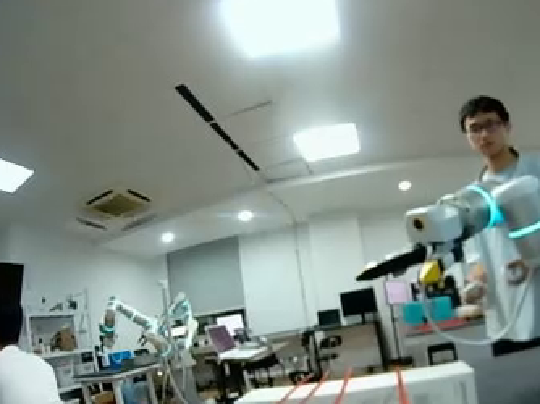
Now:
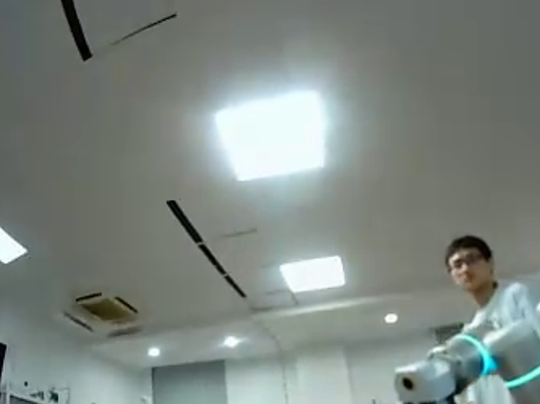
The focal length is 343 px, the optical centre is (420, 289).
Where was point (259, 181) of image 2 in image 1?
[269, 57]
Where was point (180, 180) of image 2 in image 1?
[187, 65]
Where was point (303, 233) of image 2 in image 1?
[316, 103]
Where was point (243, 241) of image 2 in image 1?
[255, 115]
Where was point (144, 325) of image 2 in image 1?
[157, 213]
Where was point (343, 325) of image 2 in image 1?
[356, 193]
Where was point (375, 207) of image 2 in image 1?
[391, 76]
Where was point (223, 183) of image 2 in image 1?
[232, 63]
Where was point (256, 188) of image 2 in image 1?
[266, 63]
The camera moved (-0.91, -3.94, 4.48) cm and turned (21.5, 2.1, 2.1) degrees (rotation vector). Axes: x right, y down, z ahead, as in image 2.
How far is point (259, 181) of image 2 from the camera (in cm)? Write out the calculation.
Same point in image 1: (269, 57)
Lens distortion: too large to triangulate
Depth: about 205.2 cm
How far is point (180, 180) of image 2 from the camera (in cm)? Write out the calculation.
Same point in image 1: (187, 65)
Lens distortion: too large to triangulate
Depth: about 175.9 cm
